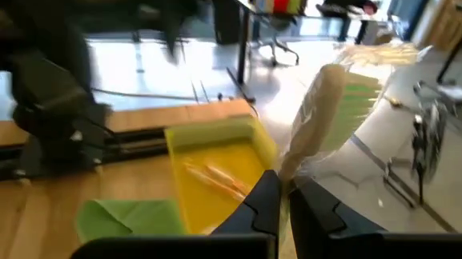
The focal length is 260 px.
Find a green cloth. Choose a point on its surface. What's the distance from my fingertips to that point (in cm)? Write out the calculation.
Where the fingertips would meet: at (286, 178), depth ≈ 10.9 cm
Green cloth: at (109, 218), depth ≈ 38.9 cm
Ahead = object depth - fingertip depth = 38.9 - 10.9 = 28.0 cm
Right of the fingertips ≈ -24.1 cm
Down from the fingertips ≈ 11.0 cm
Straight-line distance = √(ahead² + right² + down²) = √(28.0² + (-24.1)² + 11.0²) = 38.5 cm
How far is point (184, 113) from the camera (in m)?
0.633
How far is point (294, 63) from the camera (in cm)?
339.5
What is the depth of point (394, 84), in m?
3.191
